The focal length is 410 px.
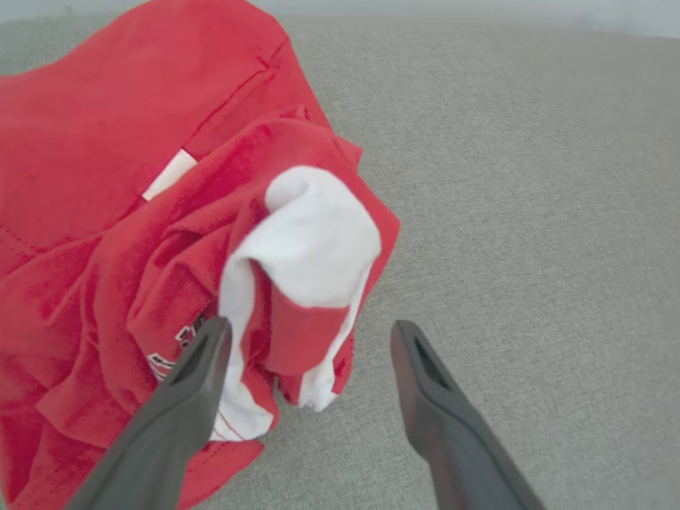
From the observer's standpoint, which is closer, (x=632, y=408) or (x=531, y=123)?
(x=632, y=408)

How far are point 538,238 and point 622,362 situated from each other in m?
0.10

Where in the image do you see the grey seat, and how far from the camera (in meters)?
(574, 180), 0.352 meters

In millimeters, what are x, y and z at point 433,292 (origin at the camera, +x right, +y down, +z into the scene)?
(59, 24, 264)

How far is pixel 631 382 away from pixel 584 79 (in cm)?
28.8

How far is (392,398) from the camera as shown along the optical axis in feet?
0.73

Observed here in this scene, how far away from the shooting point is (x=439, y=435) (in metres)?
0.07

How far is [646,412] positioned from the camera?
26.4cm

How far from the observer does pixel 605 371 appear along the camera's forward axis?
0.887 ft

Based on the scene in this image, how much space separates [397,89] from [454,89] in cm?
5.5

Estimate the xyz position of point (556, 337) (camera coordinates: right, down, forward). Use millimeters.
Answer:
(143, 54, 273)

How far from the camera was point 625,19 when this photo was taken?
0.58 m

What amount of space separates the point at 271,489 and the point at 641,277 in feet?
1.02

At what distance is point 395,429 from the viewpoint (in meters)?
0.21

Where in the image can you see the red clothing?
(115, 180)

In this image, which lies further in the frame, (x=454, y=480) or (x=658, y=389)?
(x=658, y=389)

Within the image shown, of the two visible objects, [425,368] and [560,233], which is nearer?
[425,368]

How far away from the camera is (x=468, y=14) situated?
0.52m

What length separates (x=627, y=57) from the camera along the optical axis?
16.98 inches
